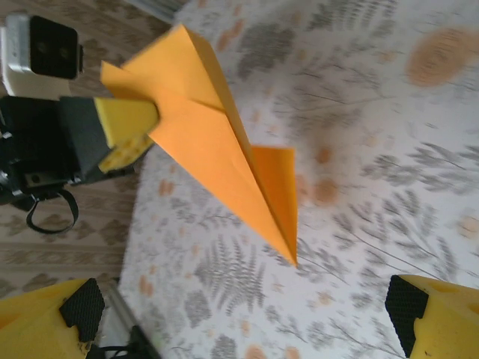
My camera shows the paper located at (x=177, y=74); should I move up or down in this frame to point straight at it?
Up.
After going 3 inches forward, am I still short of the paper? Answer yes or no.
Yes.
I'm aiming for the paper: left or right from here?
Left.
